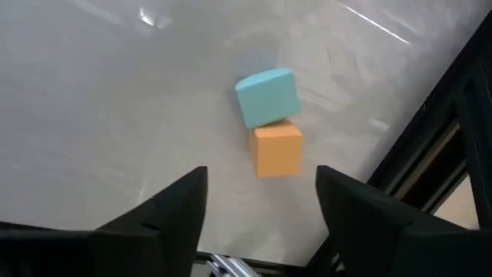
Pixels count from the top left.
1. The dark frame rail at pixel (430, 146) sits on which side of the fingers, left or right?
right
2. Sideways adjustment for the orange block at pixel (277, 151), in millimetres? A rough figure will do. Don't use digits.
right eleven millimetres
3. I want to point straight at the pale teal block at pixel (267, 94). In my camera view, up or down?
up
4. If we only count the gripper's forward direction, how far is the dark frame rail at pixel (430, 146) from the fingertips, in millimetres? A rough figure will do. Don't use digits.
ninety-one millimetres
